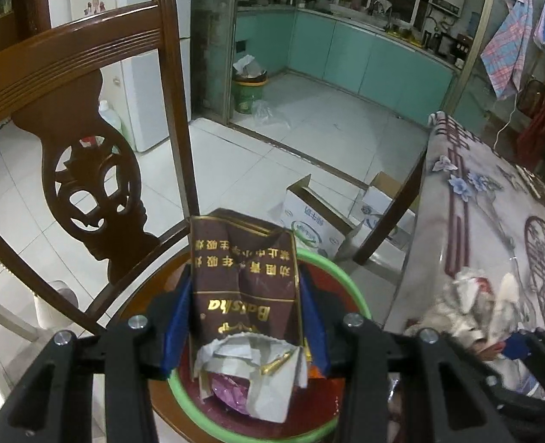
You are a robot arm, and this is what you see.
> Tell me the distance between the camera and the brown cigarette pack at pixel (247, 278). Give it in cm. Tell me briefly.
It's about 10.2 centimetres away.
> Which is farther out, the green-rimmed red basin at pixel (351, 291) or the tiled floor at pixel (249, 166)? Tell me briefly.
The tiled floor is more distant.
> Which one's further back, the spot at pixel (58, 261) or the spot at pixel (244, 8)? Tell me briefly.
The spot at pixel (244, 8) is further away.
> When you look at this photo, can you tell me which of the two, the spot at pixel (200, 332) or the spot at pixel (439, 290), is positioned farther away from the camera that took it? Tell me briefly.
The spot at pixel (439, 290) is the farther one.
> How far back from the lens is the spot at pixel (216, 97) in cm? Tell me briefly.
The depth is 158.5 centimetres.
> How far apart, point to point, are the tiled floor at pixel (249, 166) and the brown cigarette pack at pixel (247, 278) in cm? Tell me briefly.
138.2 centimetres or so.
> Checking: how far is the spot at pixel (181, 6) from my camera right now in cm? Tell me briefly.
Around 98.7 centimetres.
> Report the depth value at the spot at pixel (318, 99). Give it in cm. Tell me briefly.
Maybe 217.6 centimetres.
